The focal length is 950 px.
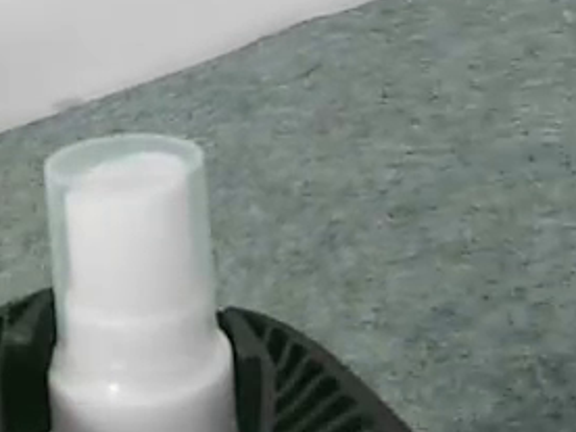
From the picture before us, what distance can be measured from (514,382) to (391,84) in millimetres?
139

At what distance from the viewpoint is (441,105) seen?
13.97 inches

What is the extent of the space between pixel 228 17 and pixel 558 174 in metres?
0.168

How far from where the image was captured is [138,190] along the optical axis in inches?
4.21

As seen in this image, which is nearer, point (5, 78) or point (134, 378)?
point (134, 378)

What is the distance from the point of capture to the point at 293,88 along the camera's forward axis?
1.257 feet

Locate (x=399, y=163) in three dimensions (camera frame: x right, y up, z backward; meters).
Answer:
(0.039, 0.019, -0.338)

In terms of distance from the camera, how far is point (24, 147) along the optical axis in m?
0.397

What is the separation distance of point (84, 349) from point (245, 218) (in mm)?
226

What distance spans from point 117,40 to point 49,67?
0.108 ft

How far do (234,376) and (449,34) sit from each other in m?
0.285

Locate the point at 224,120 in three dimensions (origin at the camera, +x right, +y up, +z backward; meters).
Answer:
(-0.025, 0.039, -0.380)

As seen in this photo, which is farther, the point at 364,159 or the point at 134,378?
the point at 364,159

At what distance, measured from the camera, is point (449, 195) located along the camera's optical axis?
323 millimetres

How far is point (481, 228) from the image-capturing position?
1.021 ft

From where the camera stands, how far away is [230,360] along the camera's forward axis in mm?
120

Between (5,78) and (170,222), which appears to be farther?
(5,78)

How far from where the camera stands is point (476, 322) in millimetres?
288

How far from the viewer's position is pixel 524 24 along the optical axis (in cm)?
37.1

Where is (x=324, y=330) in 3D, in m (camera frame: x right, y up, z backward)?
(0.011, -0.035, -0.297)

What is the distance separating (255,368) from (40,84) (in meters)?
0.320
